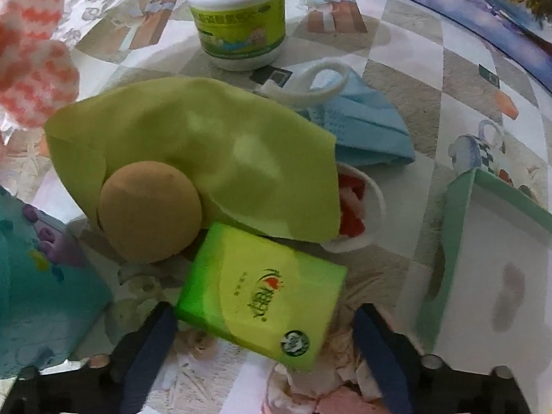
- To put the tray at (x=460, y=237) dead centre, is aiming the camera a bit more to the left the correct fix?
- no
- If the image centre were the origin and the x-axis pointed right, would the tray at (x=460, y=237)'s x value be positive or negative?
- positive
